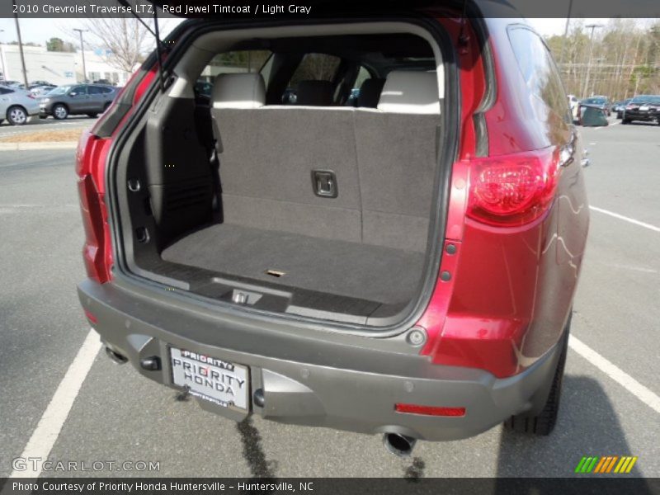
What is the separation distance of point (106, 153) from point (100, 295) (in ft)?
2.02

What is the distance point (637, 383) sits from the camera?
271cm

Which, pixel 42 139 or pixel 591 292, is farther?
pixel 42 139

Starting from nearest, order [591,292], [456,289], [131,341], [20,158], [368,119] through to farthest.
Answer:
[456,289], [131,341], [368,119], [591,292], [20,158]

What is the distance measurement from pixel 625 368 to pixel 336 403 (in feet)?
6.68

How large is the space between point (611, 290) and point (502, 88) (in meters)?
2.99

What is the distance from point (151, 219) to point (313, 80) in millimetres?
1694

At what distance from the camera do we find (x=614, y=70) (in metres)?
55.5

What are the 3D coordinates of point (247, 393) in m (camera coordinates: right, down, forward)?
(-0.29, 0.50, 1.76)

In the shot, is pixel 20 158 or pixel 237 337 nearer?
pixel 237 337

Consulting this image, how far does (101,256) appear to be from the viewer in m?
2.27

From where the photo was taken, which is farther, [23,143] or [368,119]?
[23,143]

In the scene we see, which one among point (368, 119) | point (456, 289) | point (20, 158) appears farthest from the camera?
point (20, 158)

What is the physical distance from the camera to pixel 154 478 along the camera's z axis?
2047 mm

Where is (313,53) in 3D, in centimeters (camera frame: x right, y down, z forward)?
(-14, -159, 418)

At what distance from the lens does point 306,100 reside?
3.46 metres

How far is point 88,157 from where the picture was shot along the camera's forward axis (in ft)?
7.28

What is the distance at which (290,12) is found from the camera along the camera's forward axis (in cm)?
211

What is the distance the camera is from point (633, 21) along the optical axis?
54.0m

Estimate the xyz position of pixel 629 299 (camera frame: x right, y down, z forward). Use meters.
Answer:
(2.23, 0.39, 3.81)

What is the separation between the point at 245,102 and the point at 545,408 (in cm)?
205

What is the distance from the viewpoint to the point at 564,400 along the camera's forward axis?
8.41ft

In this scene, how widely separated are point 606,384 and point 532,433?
2.30ft
